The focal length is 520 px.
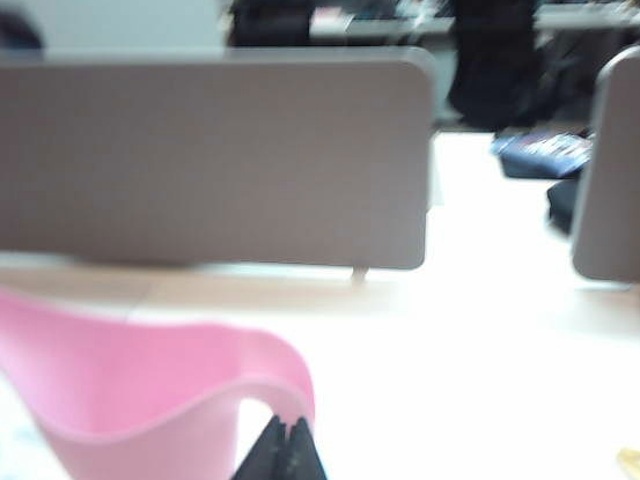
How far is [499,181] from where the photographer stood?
3.673 ft

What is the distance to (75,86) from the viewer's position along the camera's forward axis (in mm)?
706

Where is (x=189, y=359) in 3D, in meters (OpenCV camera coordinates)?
(-0.103, 0.094, 0.423)

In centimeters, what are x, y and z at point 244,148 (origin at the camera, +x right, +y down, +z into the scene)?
(-10.2, -12.4, 71.8)

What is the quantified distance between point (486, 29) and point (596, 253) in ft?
7.311

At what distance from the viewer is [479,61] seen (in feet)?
8.900

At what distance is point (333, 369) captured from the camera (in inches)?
25.39

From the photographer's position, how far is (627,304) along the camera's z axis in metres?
0.729

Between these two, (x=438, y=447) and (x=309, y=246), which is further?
(x=309, y=246)

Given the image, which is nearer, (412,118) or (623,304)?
(412,118)

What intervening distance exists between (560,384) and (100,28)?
2263 mm

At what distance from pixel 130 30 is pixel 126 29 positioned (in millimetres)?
14

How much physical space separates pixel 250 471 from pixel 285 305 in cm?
68.7

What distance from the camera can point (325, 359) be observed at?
2.173ft

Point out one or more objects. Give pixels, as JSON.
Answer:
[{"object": "can", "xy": [138, 423]}]

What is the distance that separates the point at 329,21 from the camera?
11.724 feet

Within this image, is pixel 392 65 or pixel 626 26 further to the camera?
pixel 626 26

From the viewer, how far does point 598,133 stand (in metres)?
0.639
